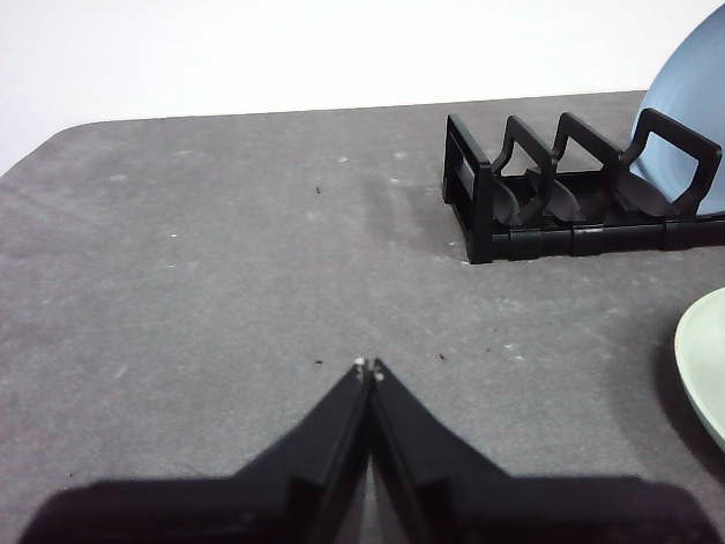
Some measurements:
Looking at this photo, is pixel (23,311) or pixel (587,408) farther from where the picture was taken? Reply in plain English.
That's pixel (23,311).

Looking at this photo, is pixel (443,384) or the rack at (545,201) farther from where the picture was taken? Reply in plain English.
That's the rack at (545,201).

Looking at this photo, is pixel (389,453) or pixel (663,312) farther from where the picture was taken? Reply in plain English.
That's pixel (663,312).

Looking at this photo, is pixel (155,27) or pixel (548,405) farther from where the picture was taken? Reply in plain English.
That's pixel (155,27).

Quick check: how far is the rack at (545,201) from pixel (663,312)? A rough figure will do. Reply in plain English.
I'd say 11 centimeters.

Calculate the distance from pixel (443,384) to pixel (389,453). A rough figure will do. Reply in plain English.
Somewhere around 21 centimeters.

